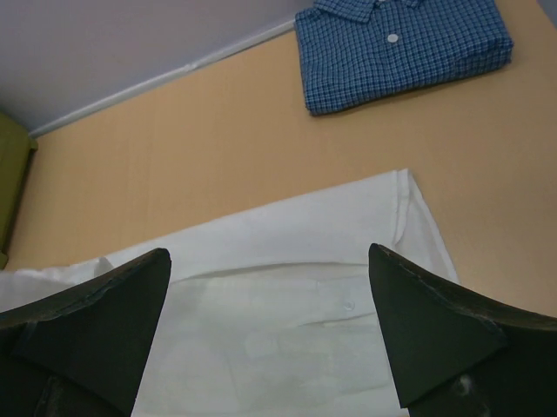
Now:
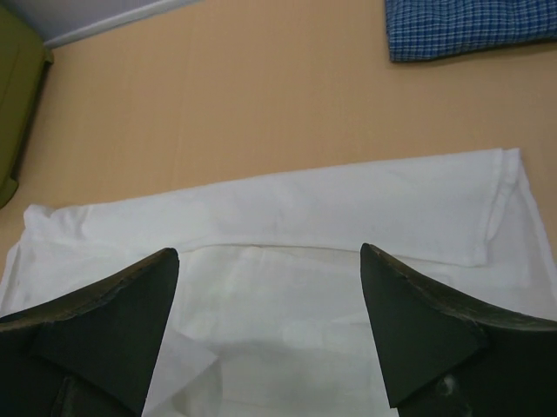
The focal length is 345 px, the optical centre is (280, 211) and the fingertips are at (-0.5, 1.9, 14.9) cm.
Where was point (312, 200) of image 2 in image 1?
[260, 229]
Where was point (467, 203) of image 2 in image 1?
[378, 215]
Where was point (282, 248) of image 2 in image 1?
[240, 273]
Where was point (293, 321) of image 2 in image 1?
[253, 333]
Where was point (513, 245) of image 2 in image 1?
[415, 243]
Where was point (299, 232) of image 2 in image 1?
[252, 257]
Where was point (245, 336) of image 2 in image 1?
[213, 353]
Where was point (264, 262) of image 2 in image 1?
[226, 287]
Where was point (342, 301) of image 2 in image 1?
[291, 308]
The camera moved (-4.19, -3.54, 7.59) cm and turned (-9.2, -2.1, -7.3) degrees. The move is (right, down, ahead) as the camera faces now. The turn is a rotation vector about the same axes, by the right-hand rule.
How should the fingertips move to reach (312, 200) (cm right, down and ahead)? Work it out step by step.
Match in image 1: (260, 229)
Lens distortion: small
With the camera's turn undone = (260, 229) rotated by (9.2, 2.1, 7.3) degrees = (274, 172)
Disparity in x = 274 − 312 = -38 px
Pixels from centre = 274 − 280 = -6 px
Depth = (focal length × move right − pixels from centre × move ahead) ÷ disparity = (345 × (-4.19) − (-6) × 7.59) ÷ (-38) = (-1445.55 − (-45.54)) ÷ (-38) = -1400.01 ÷ (-38) = 36.8 cm
Right of the camera = (x − centre x) × depth ÷ focal length = (312 − 280) × 36.8 ÷ 345 = 3.4 cm
Down from the camera = (y − centre y) × depth ÷ focal length = (200 − 211) × 36.8 ÷ 345 = -1.2 cm
Offset = (right, down, depth) − fingertips = (3.4, -1.2, 36.8) − (-0.5, 1.9, 14.9) = (3.9, -3.1, 21.9) cm
If I closed now, would that point be between the fingertips? no
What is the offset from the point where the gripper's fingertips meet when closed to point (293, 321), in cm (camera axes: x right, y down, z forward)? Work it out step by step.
Match in image 1: (253, 333)
Lens distortion: small
With the camera's turn undone = (253, 333) rotated by (9.2, 2.1, 7.3) degrees = (255, 270)
Disparity in y = 270 − 321 = -51 px
Pixels from centre = 270 − 211 = 59 px
Depth = (focal length × move down − pixels from centre × move ahead) ÷ disparity = (345 × (-3.54) − 59 × 7.59) ÷ (-51) = (-1221.3 − 447.81) ÷ (-51) = -1669.11 ÷ (-51) = 32.7 cm
Right of the camera ≈ 1.3 cm
Down from the camera ≈ 10.6 cm
Offset = (right, down, depth) − fingertips = (1.3, 10.6, 32.7) − (-0.5, 1.9, 14.9) = (1.8, 8.7, 17.8) cm
If I closed now, would that point be between the fingertips? no
